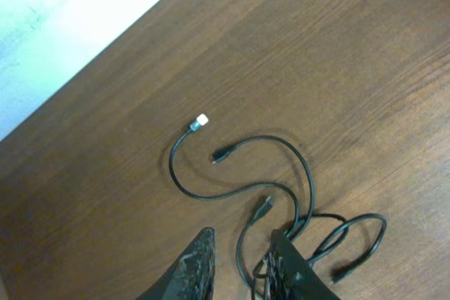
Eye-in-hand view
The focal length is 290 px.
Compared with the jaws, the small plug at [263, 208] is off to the right.
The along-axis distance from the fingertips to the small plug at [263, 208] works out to 10.3 inches.
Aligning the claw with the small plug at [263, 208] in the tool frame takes 0.9 inches to the right and 7.8 inches down.
